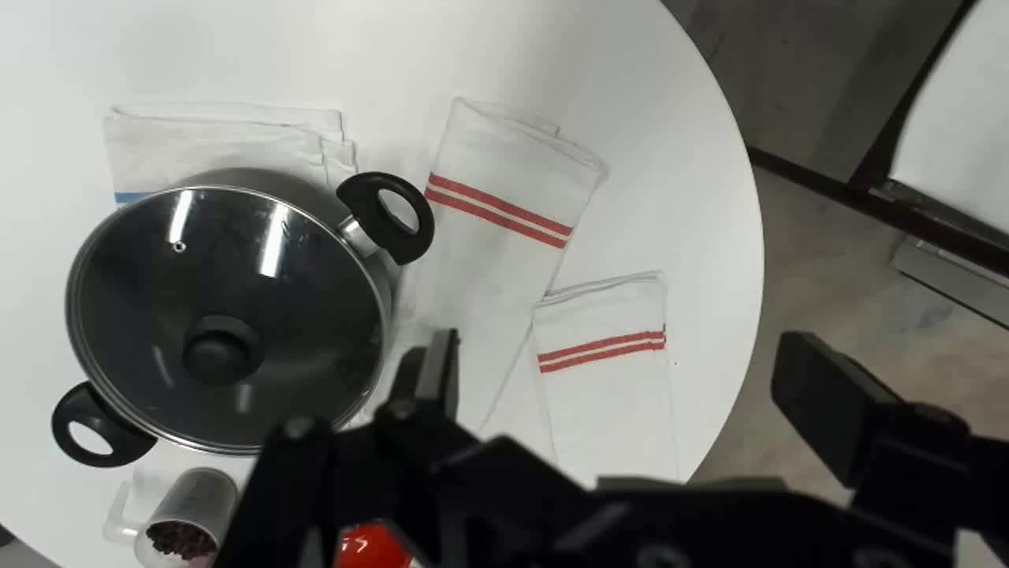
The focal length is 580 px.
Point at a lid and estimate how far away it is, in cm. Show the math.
Location: (225, 312)
Edge pixels: (82, 364), (364, 270)
Span in pixels = sqrt((364 - 82)^2 + (364 - 270)^2) = 297 px
Actual span: about 24.6 cm
Depth = focal length * actual span / span in pixels = 580 * 24.6 / 297 = 48.0 cm
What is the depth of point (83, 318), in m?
0.455
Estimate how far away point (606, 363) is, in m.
0.646
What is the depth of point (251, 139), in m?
0.506
